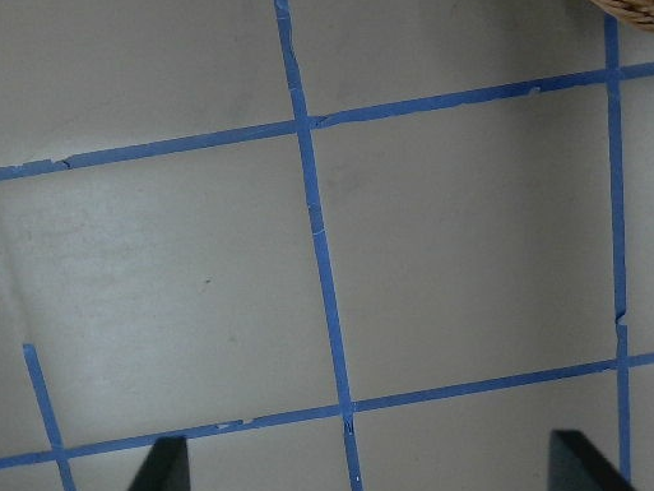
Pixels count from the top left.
For this image, determine the depth of the surface at 52,415. I need it in metres.
roughly 0.492 metres
From this vantage point, how far off is the surface at 125,58? I need it in metres.
roughly 0.423 metres
From the surface at 449,7, how far is the surface at 482,167? I need it in metres.
roughly 0.120 metres
Distance of the surface at 482,167 from the lens? I need it in metres.
roughly 0.456 metres
From the camera, how far is the surface at 341,476? I need it in metres.
roughly 0.519 metres
At what distance from the camera does the surface at 449,7 appear? I need it in metres.
roughly 0.424 metres
Give me the range from the camera to the surface at 441,170. I need it in metres.
roughly 0.455 metres
